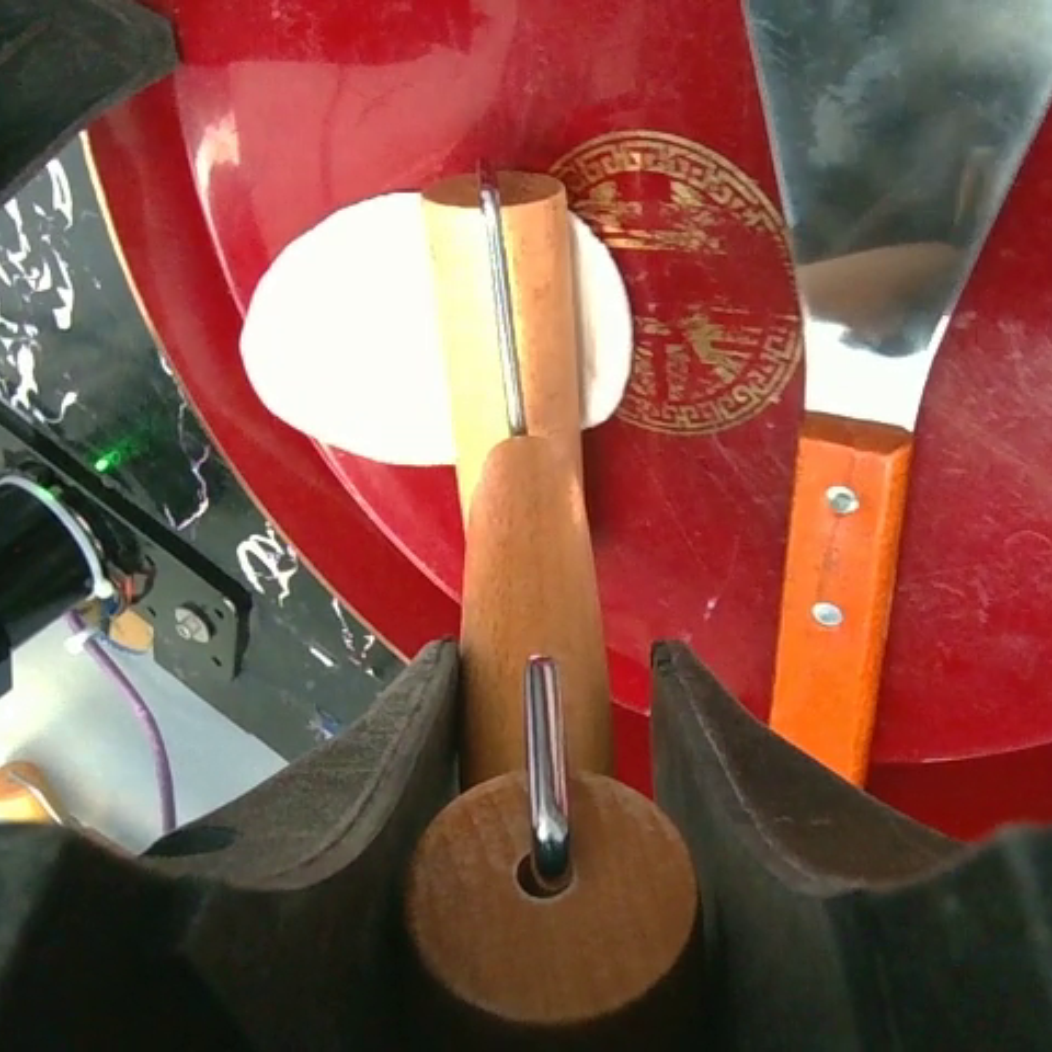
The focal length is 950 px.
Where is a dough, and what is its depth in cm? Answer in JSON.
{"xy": [338, 340], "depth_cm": 25.7}
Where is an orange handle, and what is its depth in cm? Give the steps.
Pixel: (855, 454)
Edge pixels: (783, 591), (890, 606)
Size in the image = sqrt((890 - 783)**2 + (606 - 591)**2) = 108 px
True size ~ 2.4 cm
Depth = focal length * true size / size in the image = 950 * 2.4 / 108 = 21.1 cm
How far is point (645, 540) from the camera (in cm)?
25.8
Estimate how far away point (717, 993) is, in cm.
9.2
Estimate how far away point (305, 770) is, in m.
0.093
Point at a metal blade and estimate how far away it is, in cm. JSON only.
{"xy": [906, 82], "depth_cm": 16.2}
